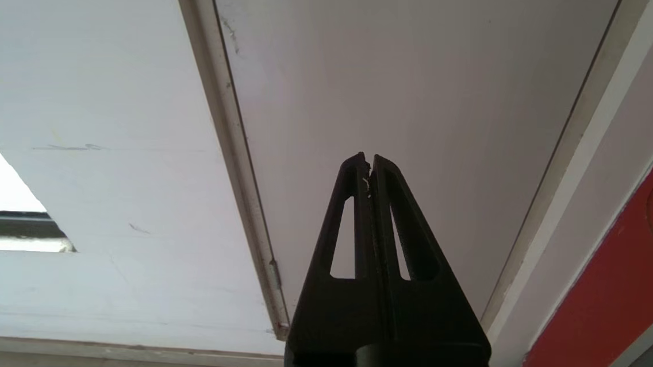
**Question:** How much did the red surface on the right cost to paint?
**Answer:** I can't tell what it cost from a photo.

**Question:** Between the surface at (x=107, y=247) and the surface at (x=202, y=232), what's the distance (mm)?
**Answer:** 246mm.

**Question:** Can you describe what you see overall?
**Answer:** My black gripper points up the middle of the view, with its two fingertips close together. Behind it is a large pale panel set in a frame, with a white, slightly scuffed surface on the left. A strip of red shows at the right edge, and there is a bright opening at the left edge.

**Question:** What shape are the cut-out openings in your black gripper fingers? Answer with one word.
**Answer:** Triangular

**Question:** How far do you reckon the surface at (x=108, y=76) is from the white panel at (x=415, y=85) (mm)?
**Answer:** 451mm.

